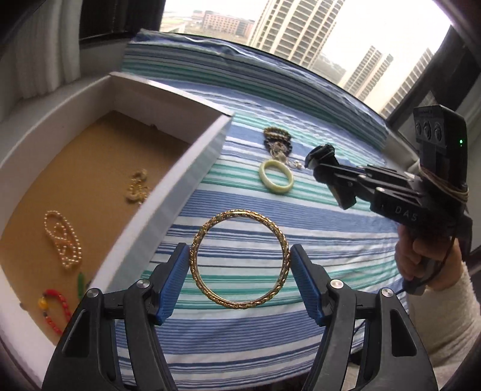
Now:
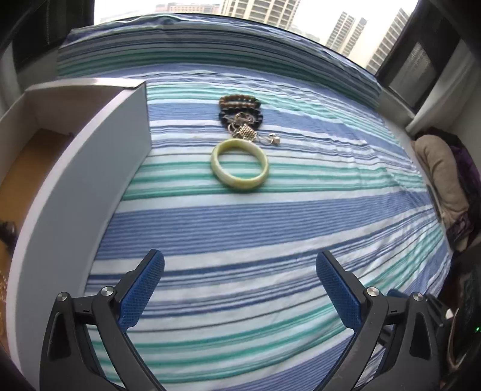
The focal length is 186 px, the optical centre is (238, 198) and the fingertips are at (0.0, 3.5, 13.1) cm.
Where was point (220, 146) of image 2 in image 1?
[265, 163]
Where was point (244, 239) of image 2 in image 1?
[276, 220]
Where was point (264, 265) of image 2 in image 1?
[285, 237]
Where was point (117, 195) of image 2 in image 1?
[200, 178]
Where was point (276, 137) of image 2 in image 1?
[299, 163]
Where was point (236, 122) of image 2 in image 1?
[275, 148]
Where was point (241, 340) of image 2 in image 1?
[266, 281]
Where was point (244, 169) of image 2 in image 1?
[279, 180]
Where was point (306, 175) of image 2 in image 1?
[315, 192]
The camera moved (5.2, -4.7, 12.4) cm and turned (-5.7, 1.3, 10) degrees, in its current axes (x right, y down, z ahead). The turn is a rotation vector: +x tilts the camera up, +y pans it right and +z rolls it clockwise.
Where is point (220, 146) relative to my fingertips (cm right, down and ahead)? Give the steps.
Same point in image 1: (265, 163)
Lens distortion: small
Without the rotation = (265, 163) rotated by (5.7, -1.3, -10) degrees = (253, 140)
Disparity in x = 253 − 220 = 33 px
Pixels from centre = 253 − 238 = 15 px
Depth = (focal length × move right − pixels from centre × move ahead) ÷ disparity = (186 × 5.2 − 15 × 12.4) ÷ 33 = (967.2 − 186) ÷ 33 = 781.2 ÷ 33 = 23.7 cm
Right of the camera ≈ -2.4 cm
Down from the camera ≈ -6.9 cm
Offset = (right, down, depth) − fingertips = (-2.4, -6.9, 23.7) − (0.0, 3.5, 13.1) = (-2.4, -10.4, 10.6) cm
Would the fingertips close on that exact spot? no
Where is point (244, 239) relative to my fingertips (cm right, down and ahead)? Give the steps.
Same point in image 1: (276, 220)
Lens distortion: small
Without the rotation = (276, 220) rotated by (5.7, -1.3, -10) degrees = (273, 195)
Disparity in y = 195 − 239 = -44 px
Pixels from centre = 195 − 198 = -3 px
Depth = (focal length × move down − pixels from centre × move ahead) ÷ disparity = (186 × (-4.7) − (-3) × 12.4) ÷ (-44) = (-874.2 − (-37.2)) ÷ (-44) = -837 ÷ (-44) = 19.0 cm
Right of the camera = (x − centre x) × depth ÷ focal length = (244 − 238) × 19.0 ÷ 186 = 0.6 cm
Down from the camera = (y − centre y) × depth ÷ focal length = (239 − 198) × 19.0 ÷ 186 = 4.2 cm
Offset = (right, down, depth) − fingertips = (0.6, 4.2, 19.0) − (0.0, 3.5, 13.1) = (0.6, 0.7, 5.9) cm
Would the fingertips close on that exact spot? no
